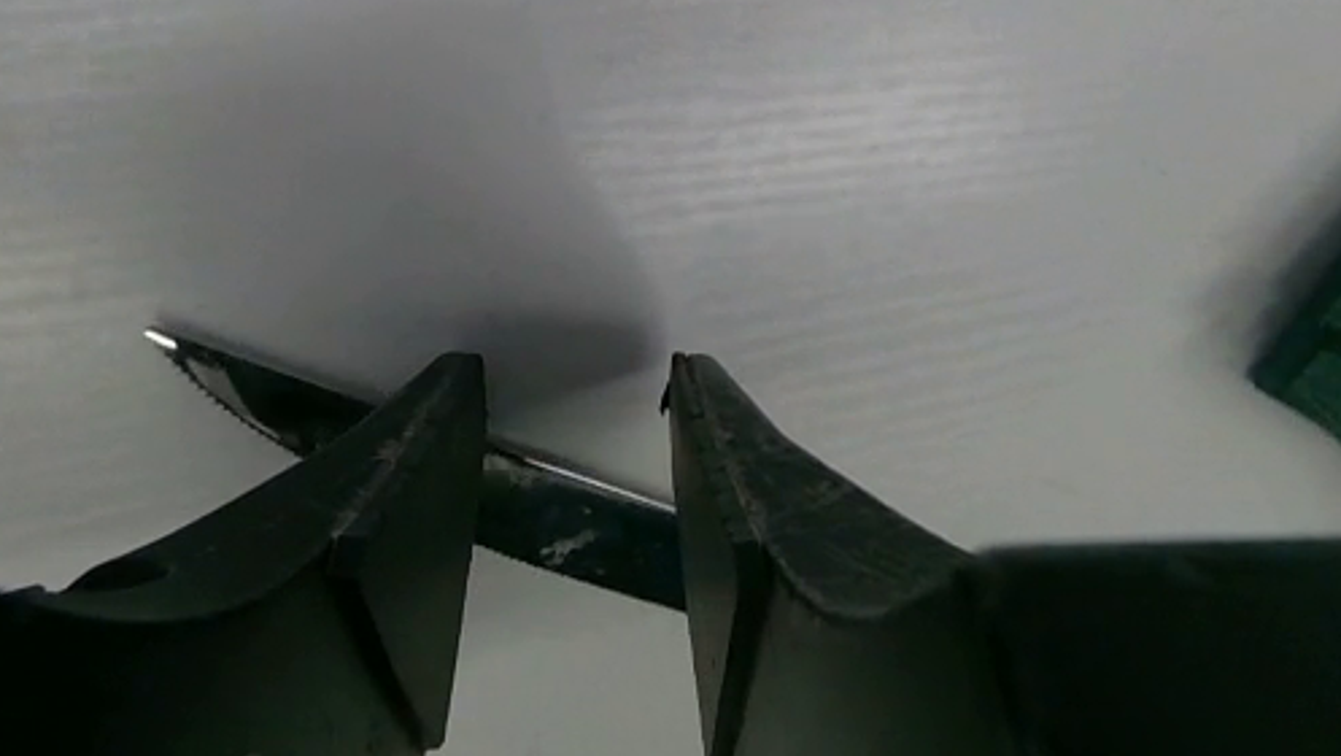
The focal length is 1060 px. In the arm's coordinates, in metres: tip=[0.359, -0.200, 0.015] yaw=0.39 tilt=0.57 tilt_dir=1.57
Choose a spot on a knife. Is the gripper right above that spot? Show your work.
Knife: at (573, 525)
Where the gripper would land: (566, 358)
Error right in the picture: about 0.000 m
Error up in the picture: about -0.029 m
Picture right, in the arm's axes = (cos(yaw), sin(yaw)) = (cos(0.39), sin(0.39)) = (0.925, 0.380)
Picture up, in the arm's axes = (-sin(yaw), cos(yaw)) = (-0.380, 0.925)
Move = error right * picture right + error up * picture up = 0.000 * (0.925, 0.380) + (-0.029) * (-0.380, 0.925) = (0.011, -0.027) m
Target = tip + move = (0.359, -0.200) + (0.011, -0.027) = (0.370, -0.227) m
Length of the move = sqrt(0.011^2 + (-0.027)^2) = 0.029 m
Lined up (within 0.02 m)? 0.029 >= 0.02, so no
